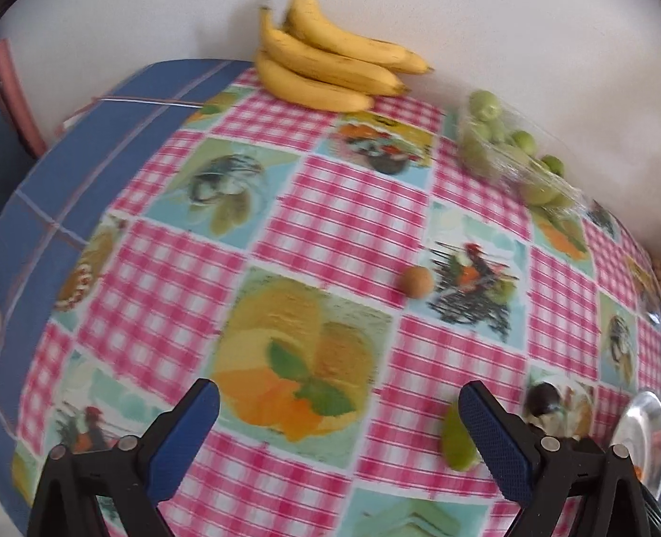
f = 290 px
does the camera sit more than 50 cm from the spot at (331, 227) No
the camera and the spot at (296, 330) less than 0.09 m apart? No
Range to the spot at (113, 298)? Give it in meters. Around 0.192 m
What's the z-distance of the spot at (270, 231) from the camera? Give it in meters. Around 0.232 m
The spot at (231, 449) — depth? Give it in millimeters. Around 155 mm
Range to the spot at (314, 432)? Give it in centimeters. Around 16.7 cm
